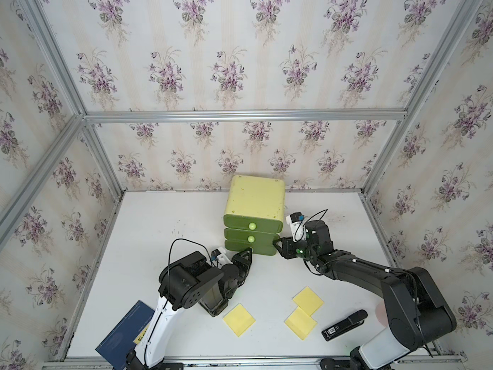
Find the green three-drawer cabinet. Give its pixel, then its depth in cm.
(255, 206), 88.3 cm
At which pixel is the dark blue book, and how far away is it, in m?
(116, 346), 0.789 m
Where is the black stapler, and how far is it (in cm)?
(353, 321), 80.3 cm
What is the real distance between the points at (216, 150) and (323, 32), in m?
0.550
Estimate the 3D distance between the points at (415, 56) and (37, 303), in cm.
140.5
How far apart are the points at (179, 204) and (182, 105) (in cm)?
47.1
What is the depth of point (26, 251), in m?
0.744
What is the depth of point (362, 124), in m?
1.036
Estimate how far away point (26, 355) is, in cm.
72.1
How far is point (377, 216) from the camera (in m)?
1.198
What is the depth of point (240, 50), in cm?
83.4
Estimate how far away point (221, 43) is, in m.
0.819
